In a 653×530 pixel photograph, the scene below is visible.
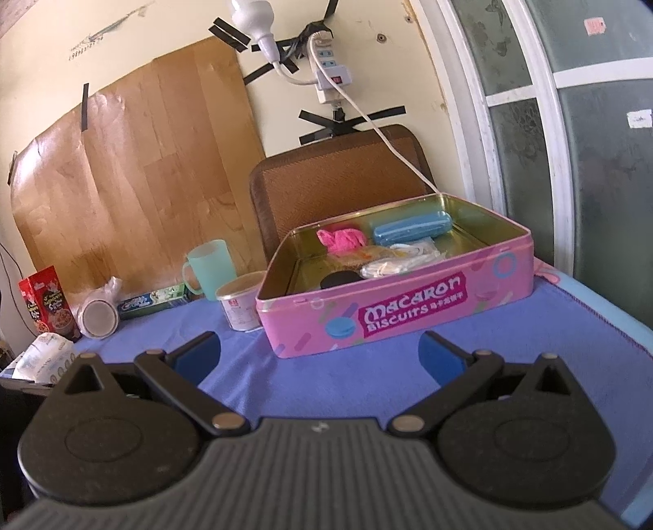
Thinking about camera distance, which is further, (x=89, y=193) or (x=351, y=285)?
(x=89, y=193)

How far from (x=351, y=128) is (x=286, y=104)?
0.140m

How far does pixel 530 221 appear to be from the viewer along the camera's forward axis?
18.52 inches

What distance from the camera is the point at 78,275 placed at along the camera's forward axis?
2.029 ft

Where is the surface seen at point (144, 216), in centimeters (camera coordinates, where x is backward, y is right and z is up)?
(-58.7, -37.9, 10.1)

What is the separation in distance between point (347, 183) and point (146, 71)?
1.665 feet

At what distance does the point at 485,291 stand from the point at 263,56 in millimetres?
581

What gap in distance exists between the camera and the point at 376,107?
562 mm

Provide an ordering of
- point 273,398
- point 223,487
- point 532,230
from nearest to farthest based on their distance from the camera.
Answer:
point 223,487 → point 273,398 → point 532,230

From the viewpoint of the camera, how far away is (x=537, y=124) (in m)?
0.365

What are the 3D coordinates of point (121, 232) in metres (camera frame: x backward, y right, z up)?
(-0.595, -0.449, 0.068)

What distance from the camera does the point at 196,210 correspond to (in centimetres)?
59.4

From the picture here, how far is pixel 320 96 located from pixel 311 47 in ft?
0.337

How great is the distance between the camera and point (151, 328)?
480mm

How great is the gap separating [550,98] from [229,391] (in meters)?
0.519

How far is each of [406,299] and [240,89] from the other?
51.0 cm

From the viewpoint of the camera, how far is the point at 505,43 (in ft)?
1.123

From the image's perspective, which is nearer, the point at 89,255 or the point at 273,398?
the point at 273,398

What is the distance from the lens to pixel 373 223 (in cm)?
54.2

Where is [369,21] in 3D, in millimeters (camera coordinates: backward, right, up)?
(-499, 113, 520)

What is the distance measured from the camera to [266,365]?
293 mm

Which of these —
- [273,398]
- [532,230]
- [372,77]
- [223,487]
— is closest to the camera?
[223,487]

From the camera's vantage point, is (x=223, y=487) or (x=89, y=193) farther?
(x=89, y=193)
